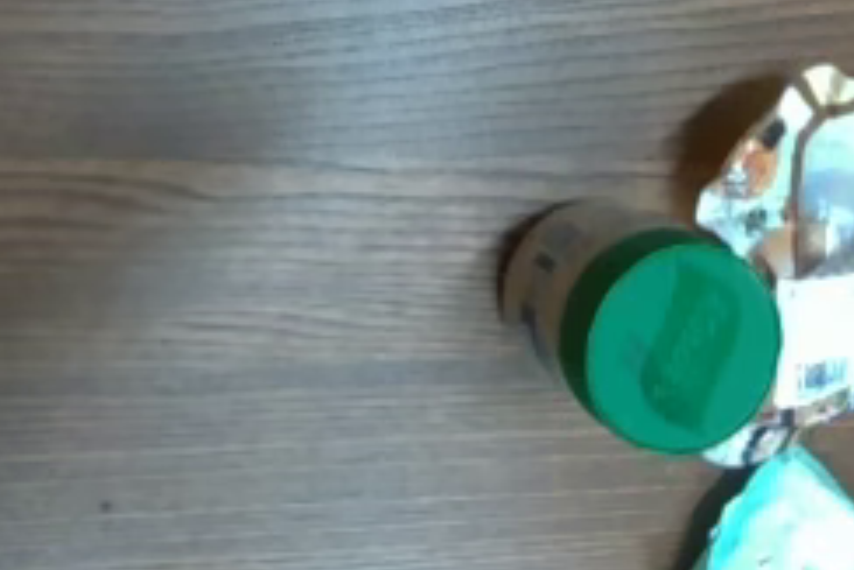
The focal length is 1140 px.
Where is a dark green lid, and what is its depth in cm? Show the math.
Position in the image: (673, 340)
Edges: (571, 292), (769, 391)
Apparent size = sqrt((769 - 571)^2 + (391 - 292)^2) = 221 px
Real size: about 6.8 cm
Depth = focal length * real size / apparent size = 1140 * 6.8 / 221 = 35.1 cm
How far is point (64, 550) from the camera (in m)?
0.373
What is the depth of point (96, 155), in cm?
36.5
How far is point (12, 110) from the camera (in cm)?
35.7
